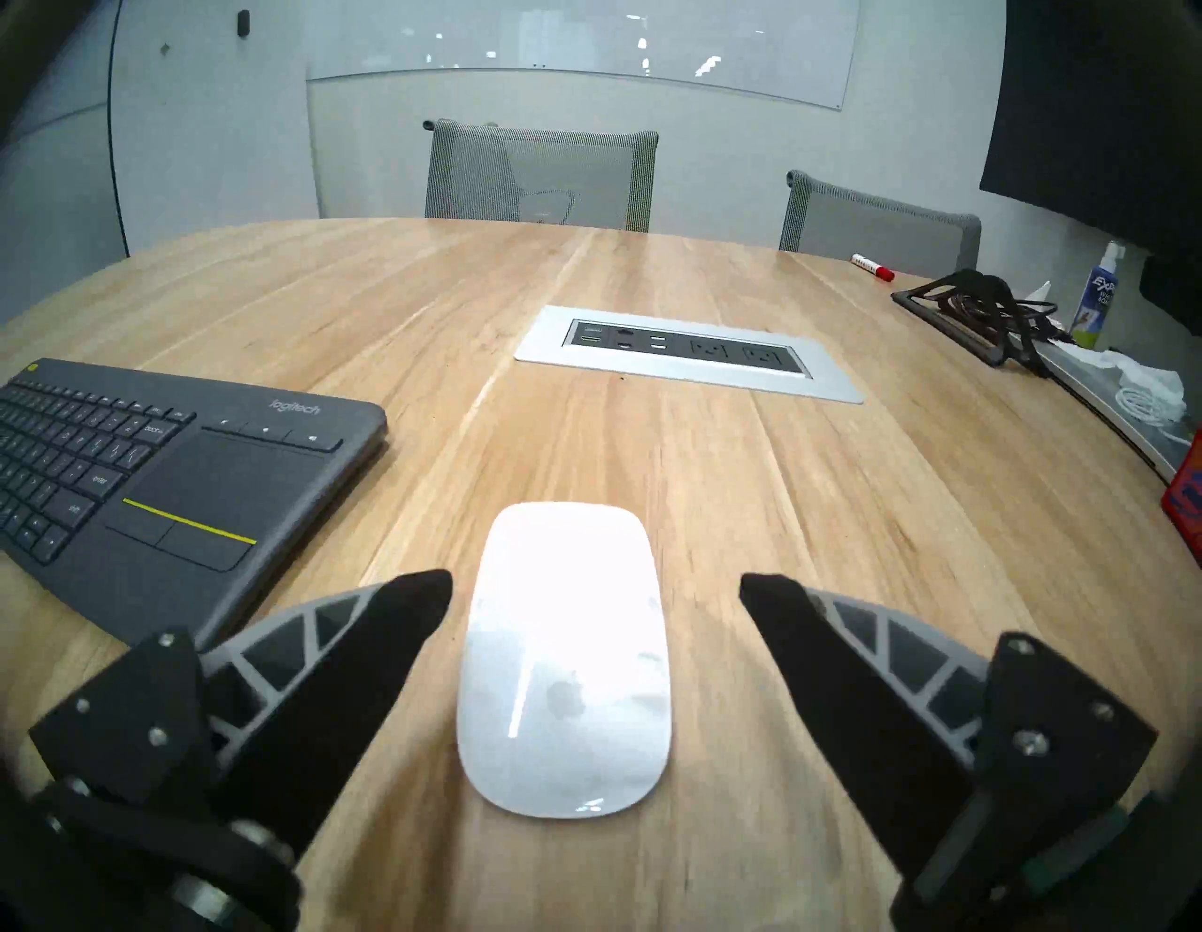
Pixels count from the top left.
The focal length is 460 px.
Prompt: Where the white mouse at pixel (565, 690) is the reference, is the keyboard at pixel (156, 496) right or left of it in the photo?
Response: Left

Prompt: Is the measured width of the white mouse at pixel (565, 690) below 2.8 centimeters?
Response: No

Prompt: With respect to the picture, does the white mouse at pixel (565, 690) head down or up to reach the keyboard at pixel (156, 496)?
Response: Up

